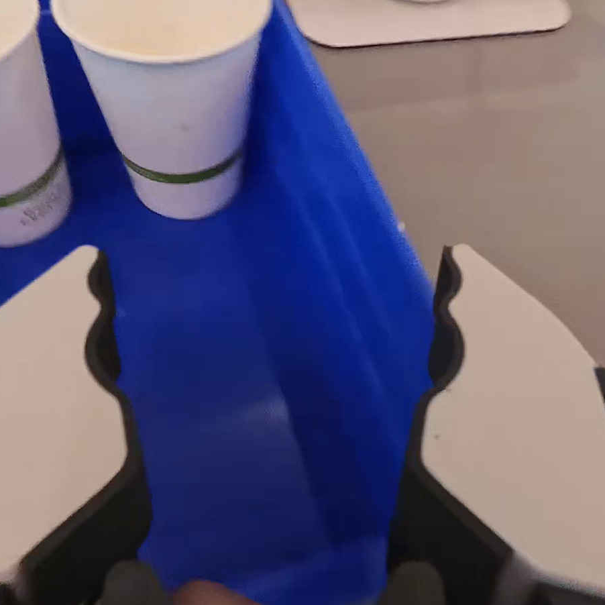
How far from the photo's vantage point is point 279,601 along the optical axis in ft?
0.588

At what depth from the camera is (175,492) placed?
0.746 ft

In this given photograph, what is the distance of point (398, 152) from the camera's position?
347 mm

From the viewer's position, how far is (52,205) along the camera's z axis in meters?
0.274

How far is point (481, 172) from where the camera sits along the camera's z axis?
1.129ft

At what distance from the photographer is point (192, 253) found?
0.289 m

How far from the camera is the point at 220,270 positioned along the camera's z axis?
285mm

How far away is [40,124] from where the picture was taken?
0.235 meters

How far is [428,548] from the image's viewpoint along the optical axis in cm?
7.4

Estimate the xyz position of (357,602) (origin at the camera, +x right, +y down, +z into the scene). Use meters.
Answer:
(0.019, 0.106, 0.198)
